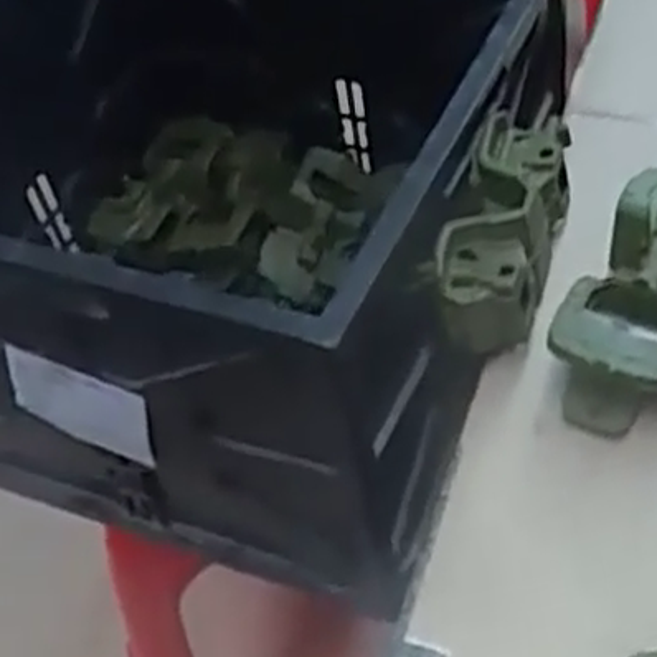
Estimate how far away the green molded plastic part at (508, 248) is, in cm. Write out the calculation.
Edges: (549, 114), (473, 353)
Actual size ~ 16.5 cm
Size in pixels = sqrt((549 - 473)**2 + (353 - 114)**2) = 251 px
Focal length ~ 1110 px
Distance from the camera = focal length * actual size / size in pixels = 1110 * 16.5 / 251 = 73.0 cm
